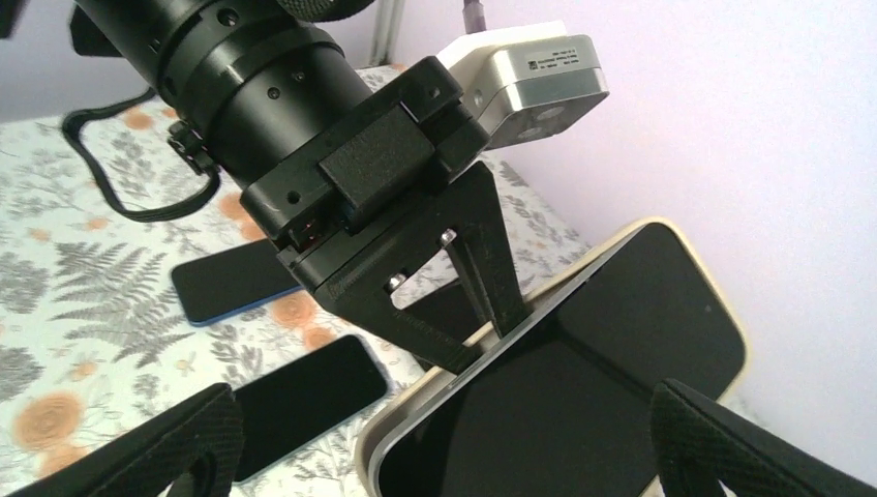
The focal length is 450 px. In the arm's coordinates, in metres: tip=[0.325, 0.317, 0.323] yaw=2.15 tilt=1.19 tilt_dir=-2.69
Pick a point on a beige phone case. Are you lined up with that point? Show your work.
Beige phone case: pixel (436, 378)
Going straight down, the gripper lands at: (402, 471)
Gap right in the picture ≈ 0.008 m
Gap up in the picture ≈ 0.029 m
Picture right, in the arm's axes = (cos(yaw), sin(yaw)) = (cos(2.15), sin(2.15)) = (-0.547, 0.837)
Picture up, in the arm's axes = (-sin(yaw), cos(yaw)) = (-0.837, -0.547)
Move = gap right × picture right + gap up × picture up = 0.008 × (-0.547, 0.837) + 0.029 × (-0.837, -0.547) = (-0.029, -0.009) m
Goal = tip + move = (0.325, 0.317) + (-0.029, -0.009) = (0.296, 0.308) m
Distance to move = √((-0.029)² + (-0.009)²) = 0.030 m
Lined up (within 0.02 m)? 0.030 ≥ 0.02, so no
